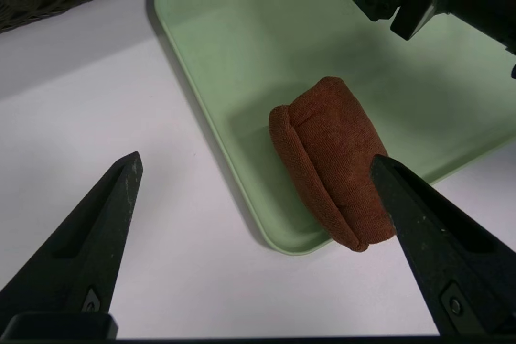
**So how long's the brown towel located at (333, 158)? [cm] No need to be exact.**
I'd put the brown towel located at (333, 158) at 12 cm.

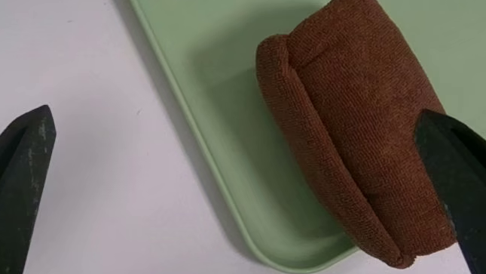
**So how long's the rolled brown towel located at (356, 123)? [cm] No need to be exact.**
I'd put the rolled brown towel located at (356, 123) at 12 cm.

